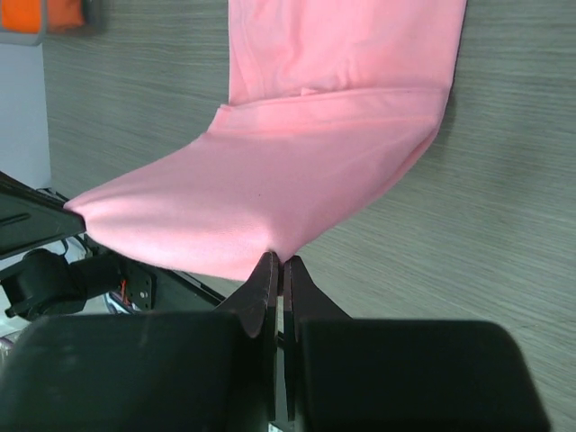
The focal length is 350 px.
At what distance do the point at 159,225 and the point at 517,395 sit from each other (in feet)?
0.671

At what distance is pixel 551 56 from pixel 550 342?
189 mm

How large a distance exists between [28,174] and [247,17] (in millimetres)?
616

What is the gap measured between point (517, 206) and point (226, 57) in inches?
11.73

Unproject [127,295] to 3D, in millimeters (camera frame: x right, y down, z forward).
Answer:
(-259, 128, 560)

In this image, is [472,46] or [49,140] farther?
[49,140]

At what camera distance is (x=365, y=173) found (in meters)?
0.211

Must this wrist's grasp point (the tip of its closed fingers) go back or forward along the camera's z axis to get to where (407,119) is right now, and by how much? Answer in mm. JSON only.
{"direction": "forward", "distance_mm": 97}

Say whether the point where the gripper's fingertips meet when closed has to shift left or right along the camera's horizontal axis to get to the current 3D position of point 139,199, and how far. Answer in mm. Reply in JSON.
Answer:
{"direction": "left", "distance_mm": 100}

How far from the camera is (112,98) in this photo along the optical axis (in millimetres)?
500

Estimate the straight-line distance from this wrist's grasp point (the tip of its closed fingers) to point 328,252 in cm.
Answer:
19.1

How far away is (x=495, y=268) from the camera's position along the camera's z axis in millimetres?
253

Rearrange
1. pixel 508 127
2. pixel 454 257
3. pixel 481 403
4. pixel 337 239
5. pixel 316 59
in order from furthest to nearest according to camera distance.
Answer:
pixel 337 239 → pixel 316 59 → pixel 454 257 → pixel 508 127 → pixel 481 403

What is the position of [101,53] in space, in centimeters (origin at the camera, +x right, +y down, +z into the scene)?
(-26.7, -23.0, 49.6)

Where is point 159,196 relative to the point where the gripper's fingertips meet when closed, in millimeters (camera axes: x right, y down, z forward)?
(-85, -31, 89)

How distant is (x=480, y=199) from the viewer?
0.250 m

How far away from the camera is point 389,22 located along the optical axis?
0.831 feet

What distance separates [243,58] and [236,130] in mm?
70

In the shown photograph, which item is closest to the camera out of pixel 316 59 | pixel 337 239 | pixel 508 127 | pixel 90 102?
pixel 508 127

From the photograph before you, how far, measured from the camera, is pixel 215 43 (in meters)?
0.368

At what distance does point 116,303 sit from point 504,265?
1.901ft

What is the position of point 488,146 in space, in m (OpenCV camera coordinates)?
(0.137, -0.048, 0.241)

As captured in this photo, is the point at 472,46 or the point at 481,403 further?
the point at 472,46

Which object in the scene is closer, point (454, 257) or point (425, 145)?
point (425, 145)

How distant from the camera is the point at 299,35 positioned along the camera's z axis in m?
0.298

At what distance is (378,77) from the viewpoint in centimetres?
26.6

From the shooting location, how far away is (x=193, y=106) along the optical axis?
40.5 centimetres
